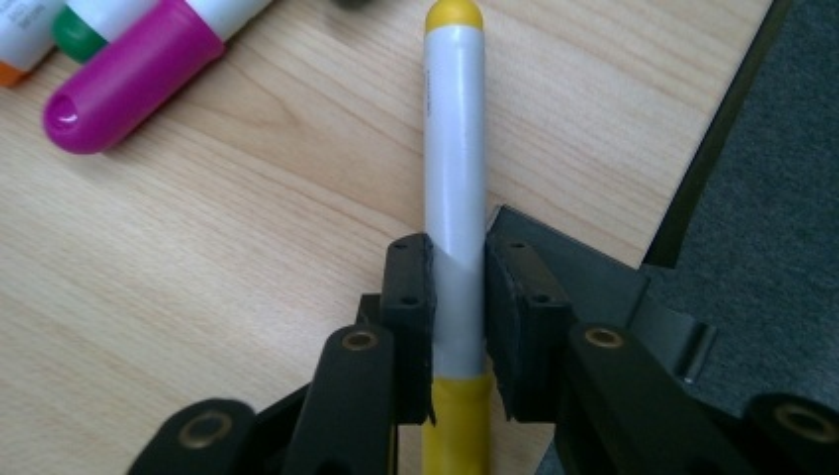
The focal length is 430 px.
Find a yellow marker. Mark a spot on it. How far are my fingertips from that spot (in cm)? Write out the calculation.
Where the fingertips would meet: pixel (452, 262), depth ≈ 11.2 cm
Yellow marker: pixel (456, 440), depth ≈ 8.6 cm
Ahead = object depth - fingertip depth = 8.6 - 11.2 = -2.6 cm
Right of the fingertips ≈ -0.1 cm
Down from the fingertips ≈ 3.4 cm
Straight-line distance = √(ahead² + right² + down²) = √((-2.6)² + (-0.1)² + 3.4²) = 4.3 cm
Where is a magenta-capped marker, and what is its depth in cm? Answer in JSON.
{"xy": [137, 72], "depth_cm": 10.5}
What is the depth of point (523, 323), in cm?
7.1
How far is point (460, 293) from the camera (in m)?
0.09
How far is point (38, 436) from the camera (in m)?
0.11
